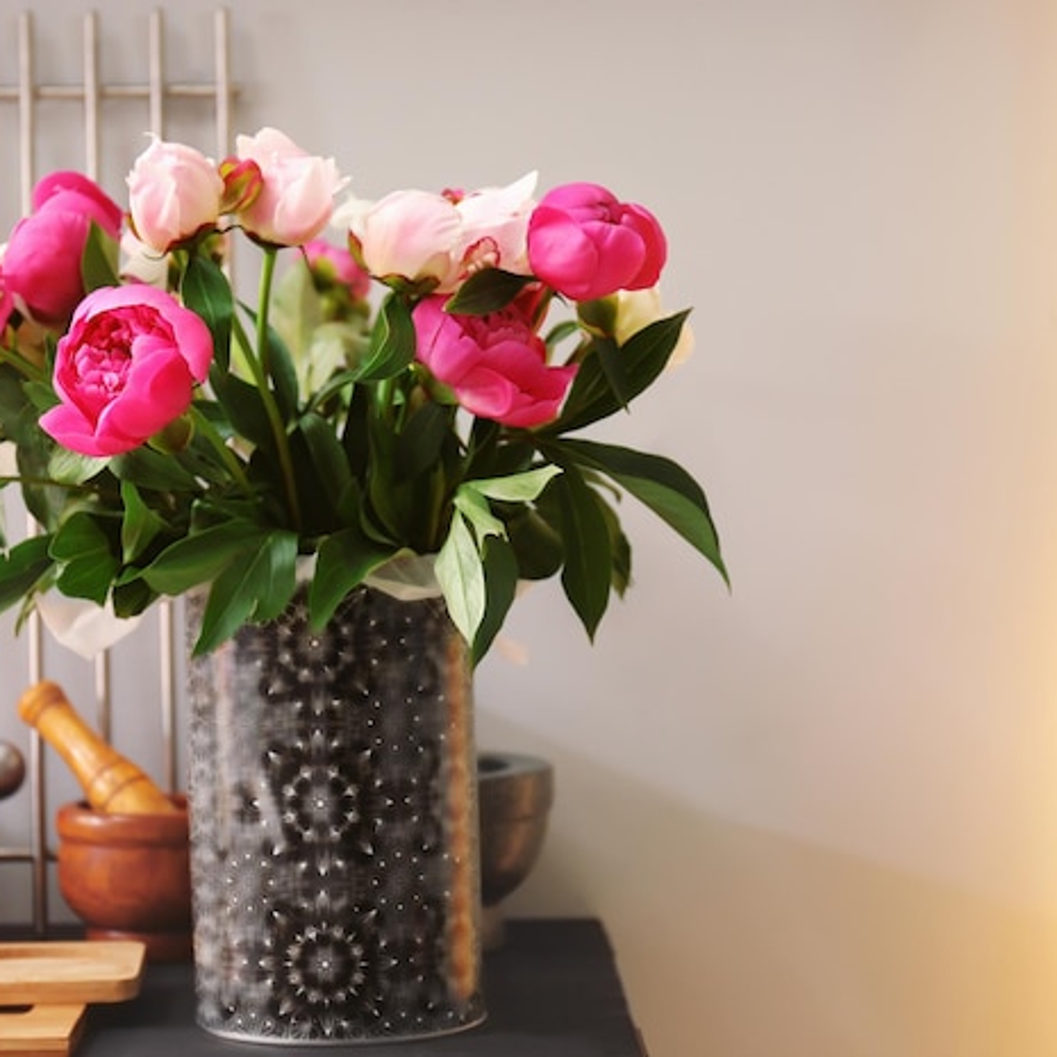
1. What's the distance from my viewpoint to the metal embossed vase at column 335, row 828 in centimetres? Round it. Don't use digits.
One hundred forty-eight centimetres.
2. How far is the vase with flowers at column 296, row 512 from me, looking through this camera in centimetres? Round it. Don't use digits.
One hundred forty-nine centimetres.
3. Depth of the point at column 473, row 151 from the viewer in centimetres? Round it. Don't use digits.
One hundred eighty-eight centimetres.
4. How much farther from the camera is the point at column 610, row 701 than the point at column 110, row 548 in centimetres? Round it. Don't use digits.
Forty centimetres.
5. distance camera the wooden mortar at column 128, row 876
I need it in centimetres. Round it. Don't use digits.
One hundred sixty-five centimetres.
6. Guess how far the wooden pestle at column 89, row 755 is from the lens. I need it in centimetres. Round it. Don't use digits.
One hundred seventy-one centimetres.
